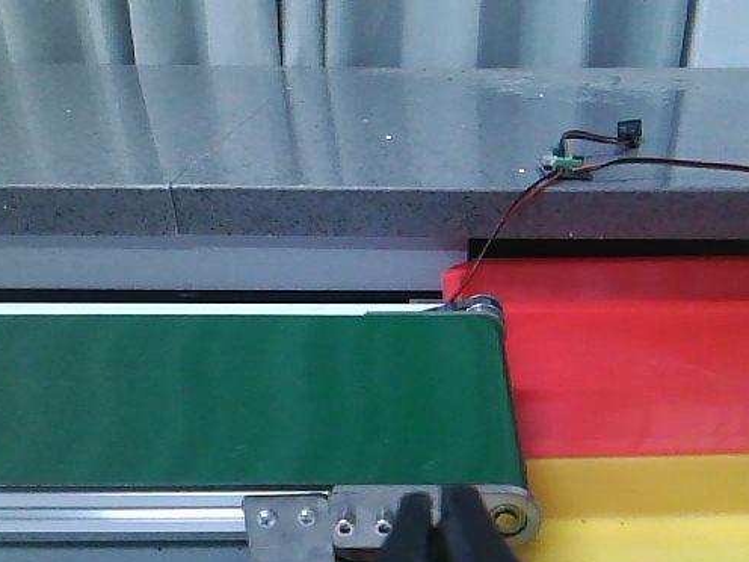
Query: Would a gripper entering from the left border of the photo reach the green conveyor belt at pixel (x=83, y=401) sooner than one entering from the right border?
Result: yes
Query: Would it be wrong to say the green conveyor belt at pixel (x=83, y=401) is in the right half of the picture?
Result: yes
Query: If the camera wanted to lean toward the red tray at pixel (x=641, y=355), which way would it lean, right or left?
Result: right
